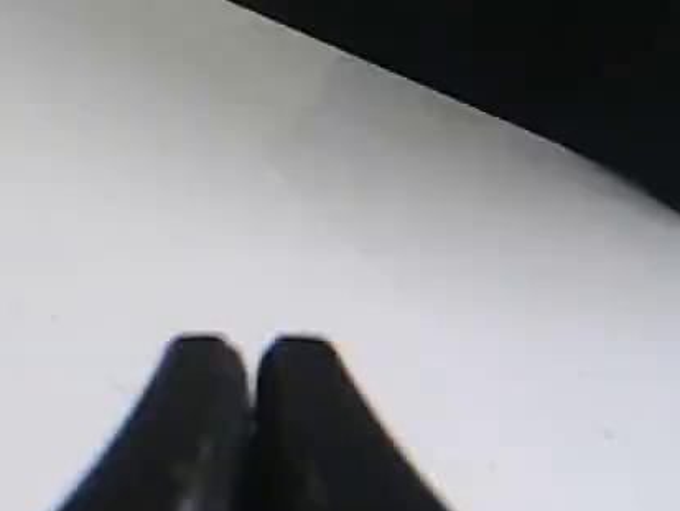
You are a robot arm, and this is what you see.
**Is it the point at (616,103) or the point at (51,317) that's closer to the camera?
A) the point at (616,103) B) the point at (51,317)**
B

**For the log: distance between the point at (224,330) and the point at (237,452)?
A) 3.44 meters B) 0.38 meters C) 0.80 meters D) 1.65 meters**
B

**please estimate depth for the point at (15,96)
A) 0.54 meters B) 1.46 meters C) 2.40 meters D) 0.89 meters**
A

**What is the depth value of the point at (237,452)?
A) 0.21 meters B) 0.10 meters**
B

